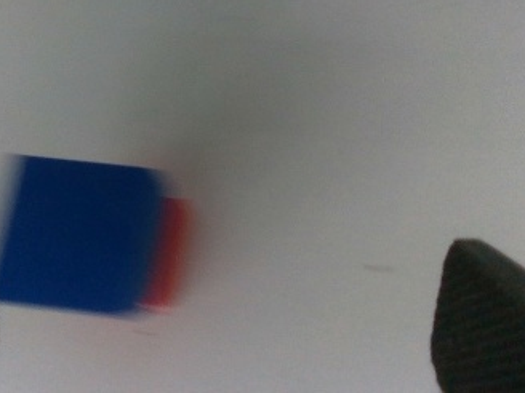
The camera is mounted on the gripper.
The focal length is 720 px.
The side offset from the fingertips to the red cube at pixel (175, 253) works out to 7 mm to the left.
